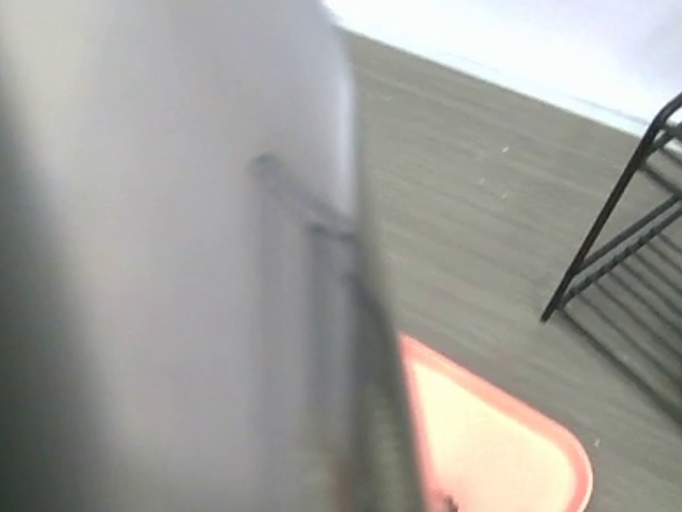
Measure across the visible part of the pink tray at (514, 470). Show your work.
Physical span ≈ 8.7 cm
Edge pixels: (419, 450), (565, 428)
Apparent span = √((565 − 419)² + (450 − 428)²) = 148 px
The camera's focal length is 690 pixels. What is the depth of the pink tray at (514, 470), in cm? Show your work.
Depth = focal length × physical span / apparent span = 690 × 8.7 / 148 = 40.6 cm
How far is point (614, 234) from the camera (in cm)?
48.7
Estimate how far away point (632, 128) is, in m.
0.54
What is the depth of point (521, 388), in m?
0.43
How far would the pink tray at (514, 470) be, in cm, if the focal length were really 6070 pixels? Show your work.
Depth = focal length × physical span / apparent span = 6070 × 8.7 / 148 = 356.8 cm
